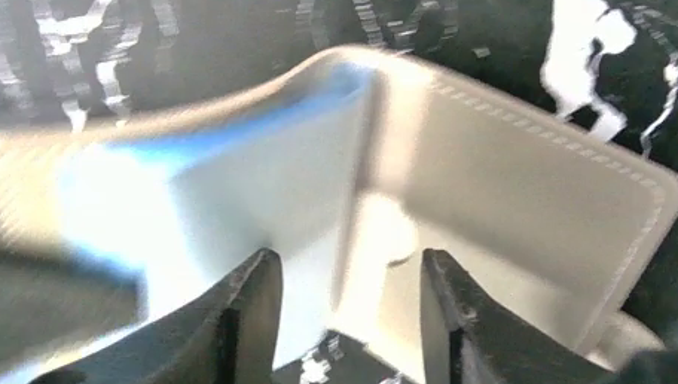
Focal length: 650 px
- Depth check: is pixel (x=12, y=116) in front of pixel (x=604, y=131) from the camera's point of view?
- No.
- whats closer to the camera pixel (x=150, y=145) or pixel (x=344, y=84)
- Pixel (x=150, y=145), I think.
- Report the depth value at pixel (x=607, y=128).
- The depth is 0.139 m.
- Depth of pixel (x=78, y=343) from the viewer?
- Estimated at 0.140 m.
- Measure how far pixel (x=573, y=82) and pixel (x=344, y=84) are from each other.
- It's about 0.051 m.
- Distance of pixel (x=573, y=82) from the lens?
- Depth: 0.139 m.
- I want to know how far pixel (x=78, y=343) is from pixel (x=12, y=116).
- Close to 0.213 m.
